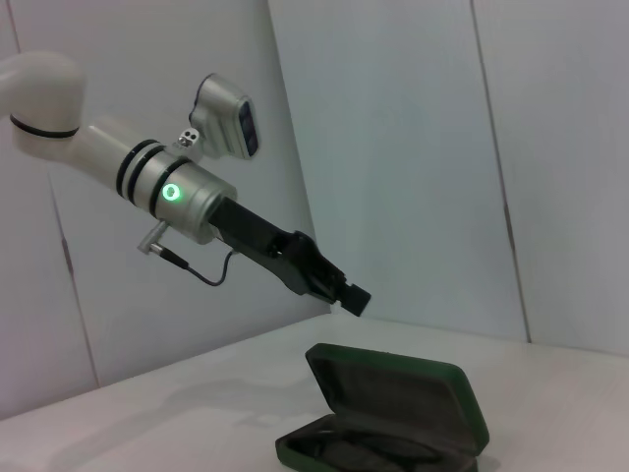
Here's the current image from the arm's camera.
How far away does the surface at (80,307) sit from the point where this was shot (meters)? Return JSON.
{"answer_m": 0.788}

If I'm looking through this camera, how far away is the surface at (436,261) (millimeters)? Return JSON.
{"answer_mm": 737}

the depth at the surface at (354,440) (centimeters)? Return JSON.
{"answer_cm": 44.8}

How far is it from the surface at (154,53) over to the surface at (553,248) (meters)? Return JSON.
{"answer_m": 0.586}

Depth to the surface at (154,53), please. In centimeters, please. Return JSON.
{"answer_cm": 83.5}

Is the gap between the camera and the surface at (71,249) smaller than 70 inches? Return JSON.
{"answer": true}

